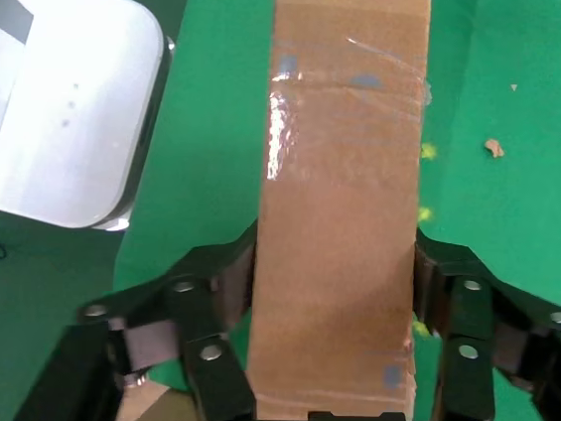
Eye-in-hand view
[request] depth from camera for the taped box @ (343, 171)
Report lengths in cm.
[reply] Depth: 13.8 cm.
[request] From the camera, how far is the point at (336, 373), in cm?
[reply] Around 13.5 cm.
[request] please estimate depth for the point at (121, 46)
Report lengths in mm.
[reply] Roughly 758 mm from the viewpoint.
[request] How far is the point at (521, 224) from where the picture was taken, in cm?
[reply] That's 35.6 cm.
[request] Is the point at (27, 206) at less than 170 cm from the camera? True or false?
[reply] true
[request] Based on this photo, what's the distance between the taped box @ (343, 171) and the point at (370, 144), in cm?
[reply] ~1.2 cm
